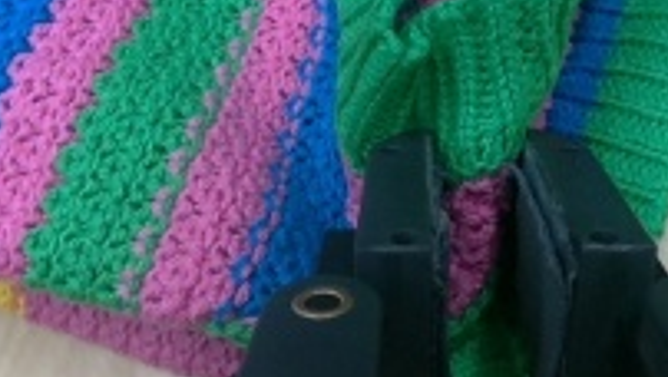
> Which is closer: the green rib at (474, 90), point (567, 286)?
point (567, 286)
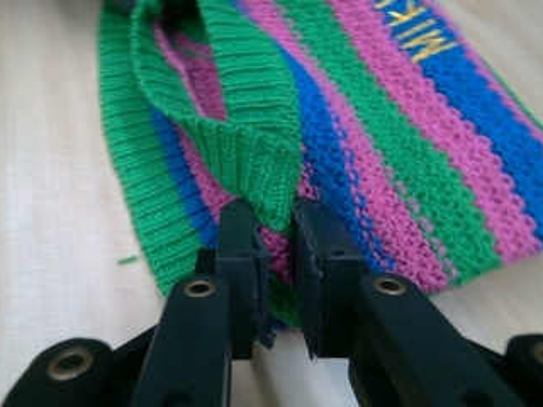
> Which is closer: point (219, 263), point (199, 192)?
point (219, 263)
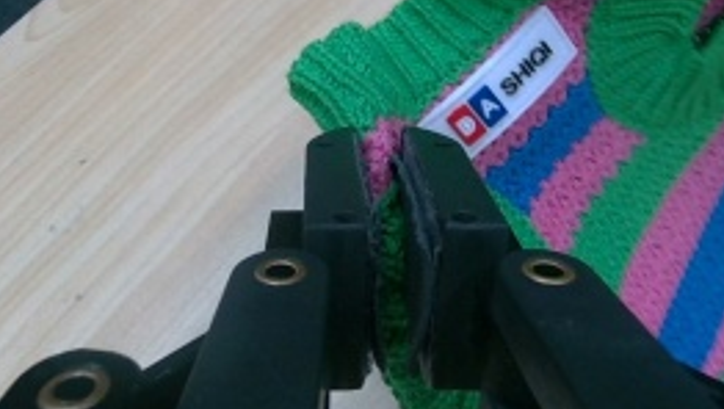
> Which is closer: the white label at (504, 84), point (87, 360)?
point (87, 360)
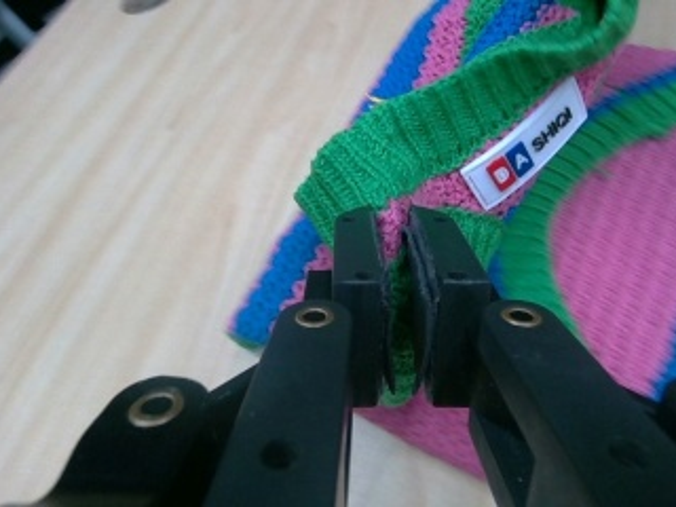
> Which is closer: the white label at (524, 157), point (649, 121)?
the white label at (524, 157)
